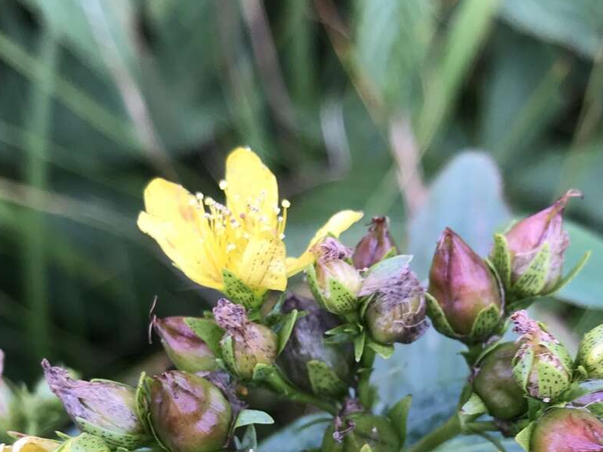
Q: Roughly how far is the flower cluster seen at (x=319, y=369) from pixel (x=100, y=413) in the actual scene?
Options: 0.02 m | 0.01 m
A: 0.02 m
Q: Where along the depth axis is the flower cluster seen at (x=319, y=369), counting from the camera?
Options: 0.15 m | 0.50 m | 0.28 m
A: 0.15 m
Q: Along the viewing direction, how far away is the reddish purple bud seen at (x=463, y=291)?
Options: 0.15 m | 0.09 m
A: 0.15 m
Q: Find the distance between the yellow flower seen at (x=230, y=231) and the camera.
Options: 0.16 m | 0.26 m
A: 0.16 m
Q: Which is further off, pixel (x=100, y=413) or pixel (x=387, y=69)?
Options: pixel (x=100, y=413) | pixel (x=387, y=69)
A: pixel (x=387, y=69)
